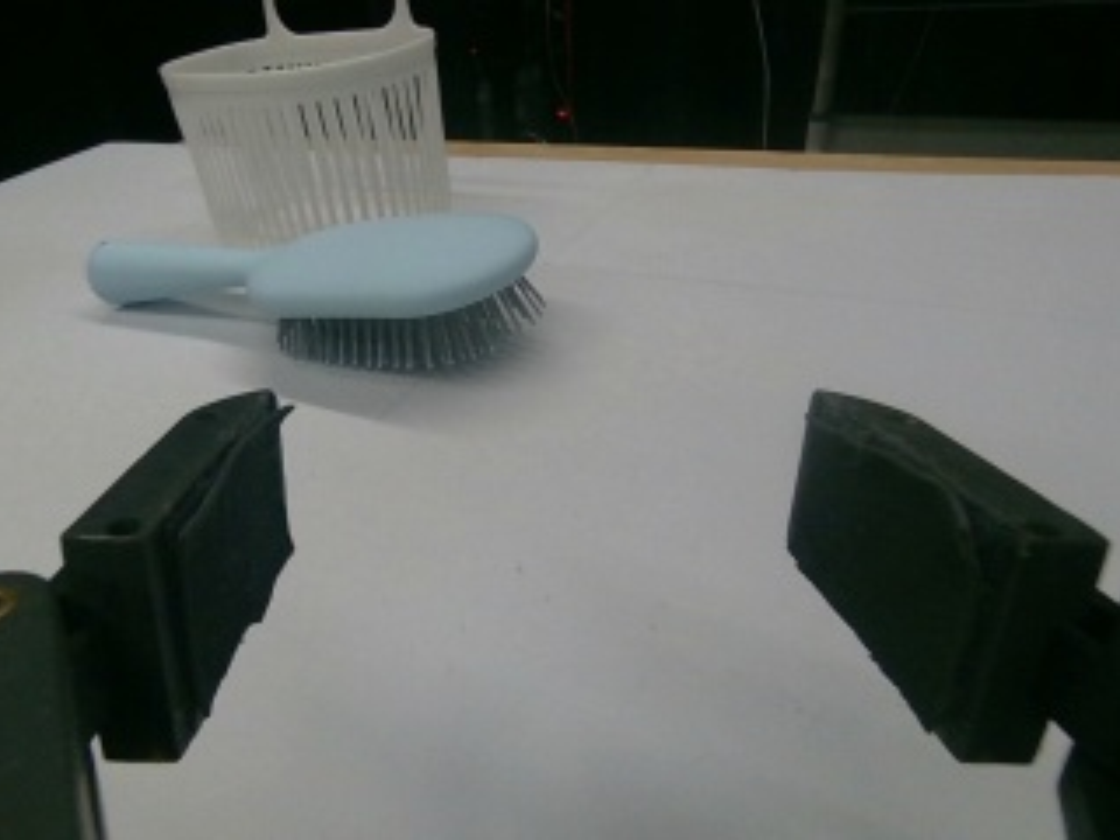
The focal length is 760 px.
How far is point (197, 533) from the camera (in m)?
0.074
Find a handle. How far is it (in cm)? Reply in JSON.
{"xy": [141, 271], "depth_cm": 33.8}
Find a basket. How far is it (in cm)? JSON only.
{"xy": [306, 110], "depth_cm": 31.3}
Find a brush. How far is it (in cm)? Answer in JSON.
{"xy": [400, 292], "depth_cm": 24.7}
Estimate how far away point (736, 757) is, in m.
0.146
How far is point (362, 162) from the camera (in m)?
0.332
